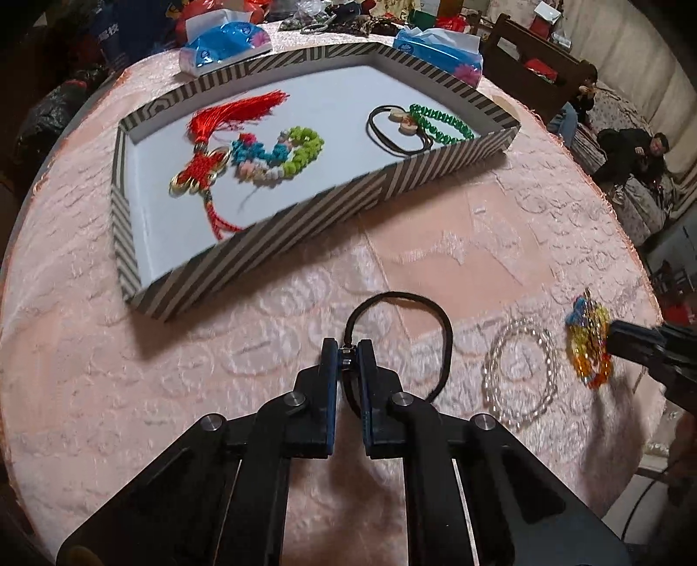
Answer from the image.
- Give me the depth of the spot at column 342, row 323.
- The depth is 5.3 inches.
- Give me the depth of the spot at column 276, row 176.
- The depth is 6.4 inches.
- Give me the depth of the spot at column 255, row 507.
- The depth is 1.5 inches.
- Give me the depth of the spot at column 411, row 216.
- The depth is 6.5 inches.
